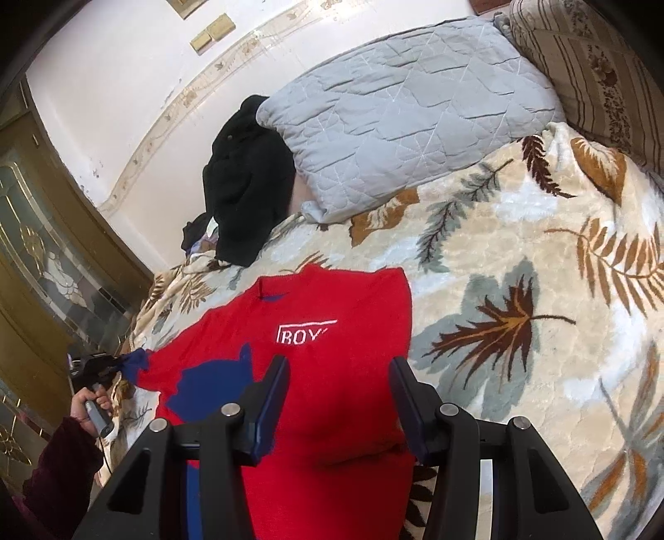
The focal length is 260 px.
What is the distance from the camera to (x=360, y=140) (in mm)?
357

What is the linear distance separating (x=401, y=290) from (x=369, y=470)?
0.555 feet

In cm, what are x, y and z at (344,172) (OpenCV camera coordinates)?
(1.2, -18.9, 37.1)

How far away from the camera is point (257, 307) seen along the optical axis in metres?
0.368

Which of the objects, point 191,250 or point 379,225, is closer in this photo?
point 379,225

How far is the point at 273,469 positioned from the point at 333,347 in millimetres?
132

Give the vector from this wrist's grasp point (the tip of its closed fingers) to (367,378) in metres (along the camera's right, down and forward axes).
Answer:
(0.024, 0.034, 0.072)

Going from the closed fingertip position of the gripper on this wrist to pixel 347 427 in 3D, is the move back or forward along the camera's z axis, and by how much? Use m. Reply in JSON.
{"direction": "forward", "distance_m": 0.049}

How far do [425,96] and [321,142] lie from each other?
20.2cm

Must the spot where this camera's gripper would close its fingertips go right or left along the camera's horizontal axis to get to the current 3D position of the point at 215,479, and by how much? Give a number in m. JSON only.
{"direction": "left", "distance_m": 0.031}

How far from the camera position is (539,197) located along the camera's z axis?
233 mm

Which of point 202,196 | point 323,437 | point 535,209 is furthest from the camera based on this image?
point 202,196

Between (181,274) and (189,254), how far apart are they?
0.386 feet

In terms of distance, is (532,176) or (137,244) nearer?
(532,176)

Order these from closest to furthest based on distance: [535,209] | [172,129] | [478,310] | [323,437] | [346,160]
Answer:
[323,437]
[478,310]
[535,209]
[346,160]
[172,129]

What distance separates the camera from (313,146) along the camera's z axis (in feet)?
1.275

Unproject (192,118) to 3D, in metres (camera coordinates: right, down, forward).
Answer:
(-0.534, -0.646, 0.668)

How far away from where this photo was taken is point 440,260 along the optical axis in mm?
265

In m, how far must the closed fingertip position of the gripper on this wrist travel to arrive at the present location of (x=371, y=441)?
0.080

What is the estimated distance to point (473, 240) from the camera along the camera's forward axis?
10.01 inches

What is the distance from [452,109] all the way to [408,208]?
19.7cm

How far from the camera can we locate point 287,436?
0.193m

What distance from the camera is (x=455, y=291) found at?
0.752 feet

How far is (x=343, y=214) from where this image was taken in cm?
40.3

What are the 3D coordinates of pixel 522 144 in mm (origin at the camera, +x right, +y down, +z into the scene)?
(276, -221, 256)

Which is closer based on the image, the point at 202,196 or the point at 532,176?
the point at 532,176

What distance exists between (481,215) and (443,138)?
6.00 inches
